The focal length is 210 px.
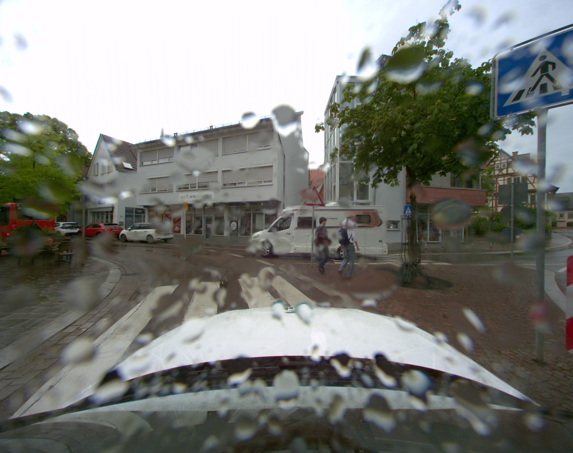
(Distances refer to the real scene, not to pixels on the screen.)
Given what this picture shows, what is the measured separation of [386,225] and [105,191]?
2981cm

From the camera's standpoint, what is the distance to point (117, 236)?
1913 centimetres

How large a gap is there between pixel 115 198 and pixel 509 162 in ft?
174

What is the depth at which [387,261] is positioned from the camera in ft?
32.4

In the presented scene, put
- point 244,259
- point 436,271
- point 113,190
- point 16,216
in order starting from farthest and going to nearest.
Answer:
point 113,190, point 16,216, point 244,259, point 436,271

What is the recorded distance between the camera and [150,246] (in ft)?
54.5

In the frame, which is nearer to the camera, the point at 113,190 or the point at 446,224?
the point at 446,224

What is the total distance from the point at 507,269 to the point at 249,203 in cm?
1645

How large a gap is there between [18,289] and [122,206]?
75.6 feet

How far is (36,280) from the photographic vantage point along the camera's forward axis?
5.61 meters

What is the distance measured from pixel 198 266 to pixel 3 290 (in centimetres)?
447

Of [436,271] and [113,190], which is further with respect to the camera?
[113,190]

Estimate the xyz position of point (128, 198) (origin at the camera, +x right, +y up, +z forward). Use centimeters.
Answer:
(-1833, 296, 2427)

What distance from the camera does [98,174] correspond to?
25461mm

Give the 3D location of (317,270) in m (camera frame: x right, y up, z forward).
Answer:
(0.88, -1.47, 7.08)

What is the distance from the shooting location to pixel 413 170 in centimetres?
603

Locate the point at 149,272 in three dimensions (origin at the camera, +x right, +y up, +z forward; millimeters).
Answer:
(-4751, -1565, 7223)

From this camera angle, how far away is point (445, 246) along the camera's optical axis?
16794 mm

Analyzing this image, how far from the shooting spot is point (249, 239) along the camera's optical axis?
17.6m

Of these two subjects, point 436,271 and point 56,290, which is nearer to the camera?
point 56,290

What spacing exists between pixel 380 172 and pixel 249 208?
40.6ft

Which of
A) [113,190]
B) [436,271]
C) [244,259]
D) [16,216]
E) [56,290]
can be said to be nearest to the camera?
[56,290]

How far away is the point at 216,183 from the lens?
18069 millimetres
